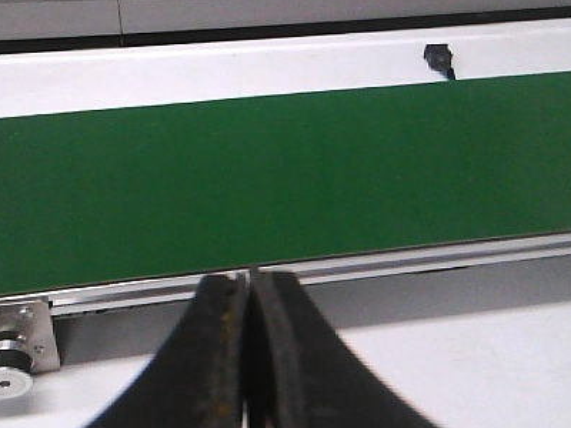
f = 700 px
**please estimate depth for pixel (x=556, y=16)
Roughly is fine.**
72 cm.

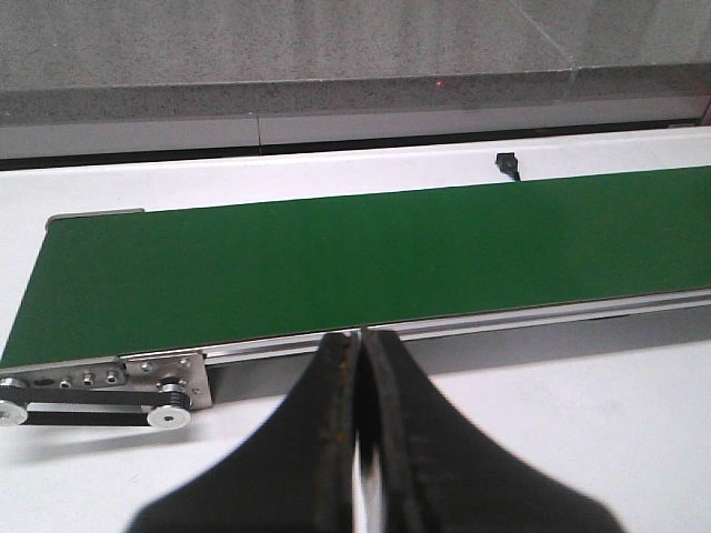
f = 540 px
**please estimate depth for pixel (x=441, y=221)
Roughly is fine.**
47 cm.

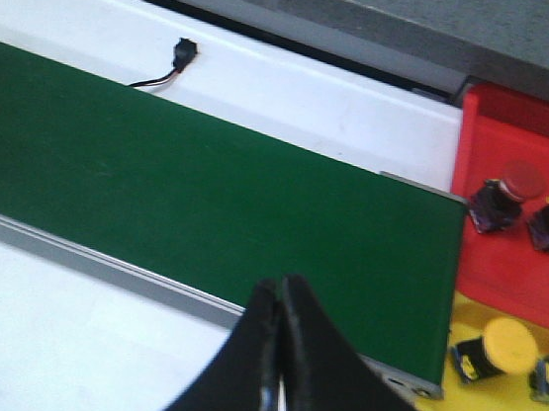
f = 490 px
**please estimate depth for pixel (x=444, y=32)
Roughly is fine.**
47 cm.

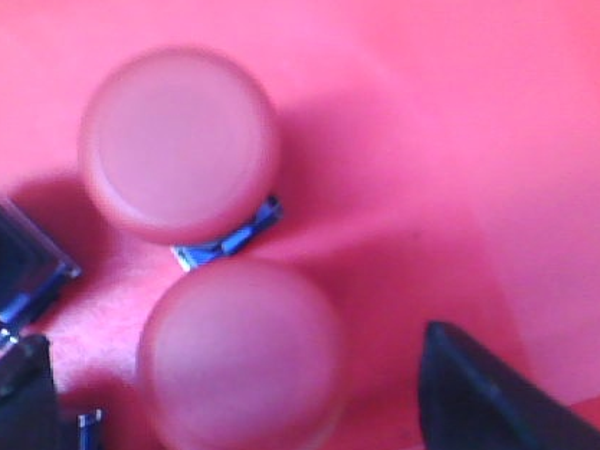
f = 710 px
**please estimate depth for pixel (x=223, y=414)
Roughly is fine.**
12 cm.

